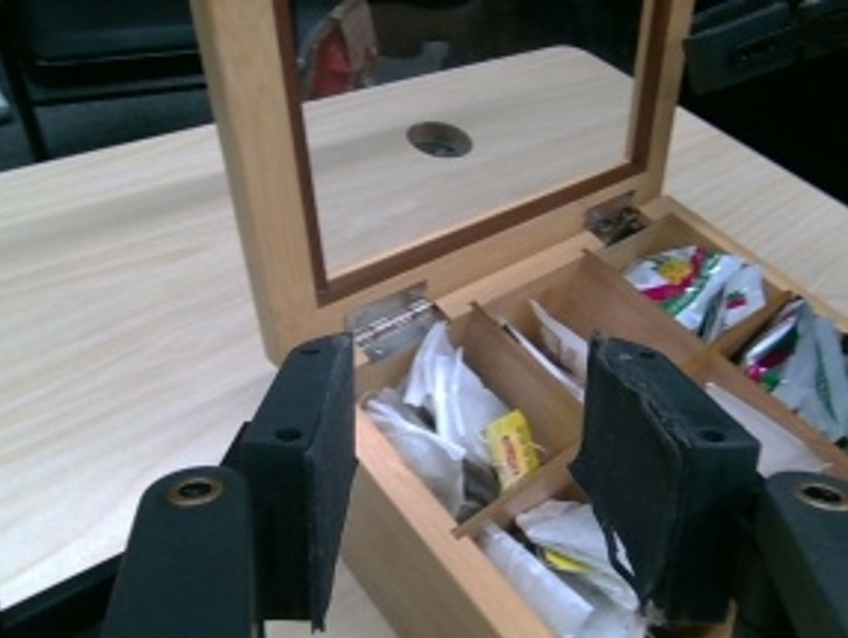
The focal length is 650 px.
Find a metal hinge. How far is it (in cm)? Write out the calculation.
Location: (389, 324)
Endpoints: (382, 298), (406, 346)
Size in the image = √((406 − 382)² + (346 − 298)²) = 54 px
True size ≈ 2.0 cm
Distance = focal length × true size ÷ size in the image = 650 × 2.0 ÷ 54 = 24.1 cm
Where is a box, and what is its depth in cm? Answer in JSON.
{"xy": [511, 167], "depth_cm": 26.9}
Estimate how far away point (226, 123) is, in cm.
18.0
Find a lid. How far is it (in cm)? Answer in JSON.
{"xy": [410, 182], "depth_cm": 23.9}
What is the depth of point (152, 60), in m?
0.968
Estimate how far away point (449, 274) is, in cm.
25.6
